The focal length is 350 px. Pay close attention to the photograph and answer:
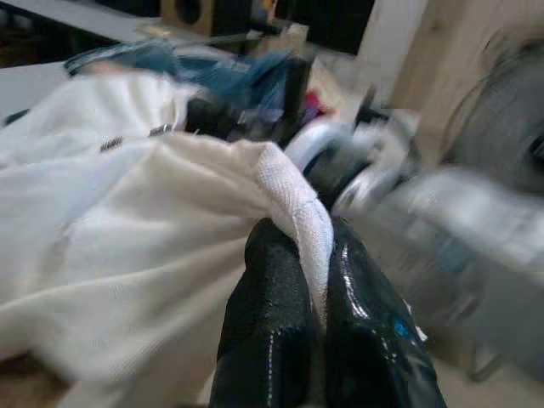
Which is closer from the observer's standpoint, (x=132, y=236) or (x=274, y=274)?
(x=274, y=274)

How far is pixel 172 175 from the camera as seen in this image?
0.392 ft

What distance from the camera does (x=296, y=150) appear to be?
148 millimetres

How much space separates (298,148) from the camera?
14.9 cm

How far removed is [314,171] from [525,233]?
0.281 ft

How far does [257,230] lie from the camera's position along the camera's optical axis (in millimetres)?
78

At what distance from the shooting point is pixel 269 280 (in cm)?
6.3

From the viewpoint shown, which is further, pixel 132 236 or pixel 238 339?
pixel 132 236

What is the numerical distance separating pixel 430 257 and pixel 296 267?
9.7 cm

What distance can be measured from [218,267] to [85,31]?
3.310 ft

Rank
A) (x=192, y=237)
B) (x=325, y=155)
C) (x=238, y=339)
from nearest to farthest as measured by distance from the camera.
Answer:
(x=238, y=339), (x=192, y=237), (x=325, y=155)

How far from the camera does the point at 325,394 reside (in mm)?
61

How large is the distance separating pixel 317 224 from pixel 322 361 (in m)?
0.025

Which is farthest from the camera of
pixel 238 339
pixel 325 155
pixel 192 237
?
pixel 325 155

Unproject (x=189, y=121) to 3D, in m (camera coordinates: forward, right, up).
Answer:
(0.241, -0.059, 0.058)

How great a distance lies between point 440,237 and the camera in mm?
139

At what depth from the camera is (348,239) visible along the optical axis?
6.9 centimetres

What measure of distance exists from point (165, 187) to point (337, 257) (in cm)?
7.5

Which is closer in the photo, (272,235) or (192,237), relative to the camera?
(272,235)

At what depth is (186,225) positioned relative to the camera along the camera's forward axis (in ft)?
0.358

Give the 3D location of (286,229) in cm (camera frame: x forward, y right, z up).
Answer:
(7.3, 0.3, -0.5)

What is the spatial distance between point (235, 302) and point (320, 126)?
11.5 centimetres

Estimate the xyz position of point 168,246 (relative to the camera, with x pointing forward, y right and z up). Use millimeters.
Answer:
(107, -33, -12)
